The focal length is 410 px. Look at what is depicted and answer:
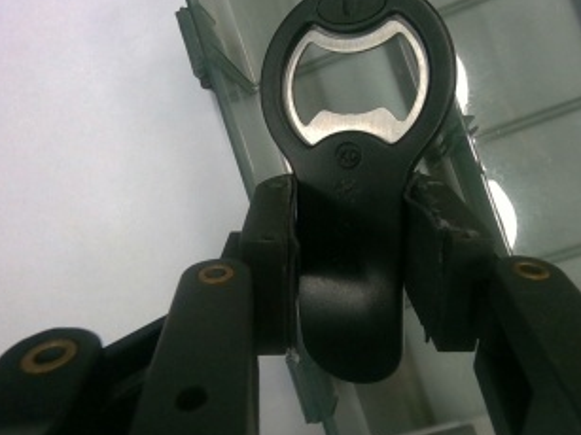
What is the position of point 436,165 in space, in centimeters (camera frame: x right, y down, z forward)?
(5.4, -1.9, 14.8)

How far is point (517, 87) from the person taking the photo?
143 mm

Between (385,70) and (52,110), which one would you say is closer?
(385,70)

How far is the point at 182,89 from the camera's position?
0.570ft

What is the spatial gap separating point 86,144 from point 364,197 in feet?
0.473

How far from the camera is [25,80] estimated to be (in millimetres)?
193

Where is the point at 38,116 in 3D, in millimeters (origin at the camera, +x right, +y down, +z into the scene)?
(-113, -45, 191)

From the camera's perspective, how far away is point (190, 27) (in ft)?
0.465

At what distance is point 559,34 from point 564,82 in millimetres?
17

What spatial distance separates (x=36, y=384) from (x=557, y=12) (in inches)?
7.11

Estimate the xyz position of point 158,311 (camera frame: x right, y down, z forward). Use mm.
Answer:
(-55, 39, 177)

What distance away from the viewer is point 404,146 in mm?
87

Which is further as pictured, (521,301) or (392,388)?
(392,388)

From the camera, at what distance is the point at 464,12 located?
0.484 feet

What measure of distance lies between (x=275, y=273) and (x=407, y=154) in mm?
38

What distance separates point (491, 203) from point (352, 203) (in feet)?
0.258

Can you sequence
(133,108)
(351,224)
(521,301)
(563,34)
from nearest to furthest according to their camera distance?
(521,301) → (351,224) → (563,34) → (133,108)

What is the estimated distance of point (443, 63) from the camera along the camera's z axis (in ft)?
0.277

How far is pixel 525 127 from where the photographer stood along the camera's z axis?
0.142 metres

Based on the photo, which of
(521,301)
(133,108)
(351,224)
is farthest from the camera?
(133,108)

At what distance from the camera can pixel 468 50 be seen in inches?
5.80

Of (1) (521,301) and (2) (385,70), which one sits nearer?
(1) (521,301)

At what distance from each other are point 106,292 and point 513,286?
0.166 m
